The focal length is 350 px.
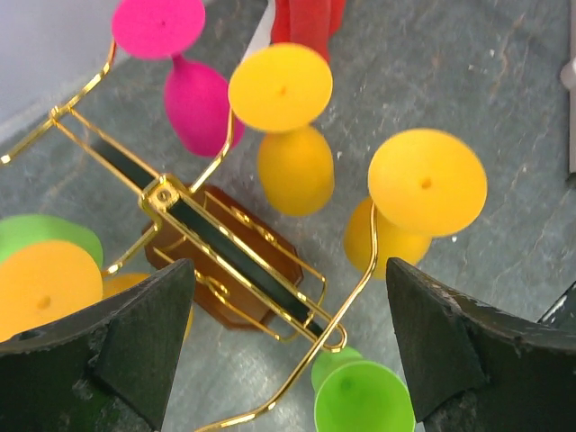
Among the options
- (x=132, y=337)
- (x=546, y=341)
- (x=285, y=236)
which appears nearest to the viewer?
(x=546, y=341)

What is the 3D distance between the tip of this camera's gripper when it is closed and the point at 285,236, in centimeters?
34.5

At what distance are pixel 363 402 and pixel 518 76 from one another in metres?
0.551

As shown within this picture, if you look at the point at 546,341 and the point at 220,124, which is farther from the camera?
the point at 220,124

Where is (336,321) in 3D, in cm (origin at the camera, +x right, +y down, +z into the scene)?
(2.5, 6.2, 20.6)

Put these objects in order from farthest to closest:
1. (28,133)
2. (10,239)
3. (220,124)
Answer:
(28,133), (220,124), (10,239)

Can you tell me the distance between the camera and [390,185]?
0.745 feet

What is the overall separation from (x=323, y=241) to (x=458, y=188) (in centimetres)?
27.9

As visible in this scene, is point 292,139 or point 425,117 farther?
point 425,117

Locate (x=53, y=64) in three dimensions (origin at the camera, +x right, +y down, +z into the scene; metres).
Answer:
(-0.346, -0.218, 0.501)

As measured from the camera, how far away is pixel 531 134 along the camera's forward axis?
534mm

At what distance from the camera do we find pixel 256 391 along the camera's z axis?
1.458 ft

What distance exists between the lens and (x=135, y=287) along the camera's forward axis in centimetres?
10.7

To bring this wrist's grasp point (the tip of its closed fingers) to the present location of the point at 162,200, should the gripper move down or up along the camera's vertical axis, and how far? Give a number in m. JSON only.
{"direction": "up", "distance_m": 0.028}

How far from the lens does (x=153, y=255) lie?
0.478 m

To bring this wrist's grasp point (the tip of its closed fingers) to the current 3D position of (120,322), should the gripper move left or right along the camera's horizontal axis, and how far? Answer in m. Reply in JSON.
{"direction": "left", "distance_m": 0.040}

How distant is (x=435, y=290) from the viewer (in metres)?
0.102

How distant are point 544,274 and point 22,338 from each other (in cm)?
57.8

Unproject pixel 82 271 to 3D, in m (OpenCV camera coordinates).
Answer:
(-0.128, 0.034, 0.212)

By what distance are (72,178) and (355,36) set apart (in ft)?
1.627

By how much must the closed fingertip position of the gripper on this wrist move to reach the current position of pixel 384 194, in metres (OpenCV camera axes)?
(0.061, -0.032, 0.076)

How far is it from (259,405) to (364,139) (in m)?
0.395

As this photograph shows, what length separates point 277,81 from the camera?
25.3 centimetres

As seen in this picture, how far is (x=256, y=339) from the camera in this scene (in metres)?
0.460

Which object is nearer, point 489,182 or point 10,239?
point 10,239

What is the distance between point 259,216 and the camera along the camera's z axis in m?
0.501

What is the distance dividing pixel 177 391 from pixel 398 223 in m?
0.380
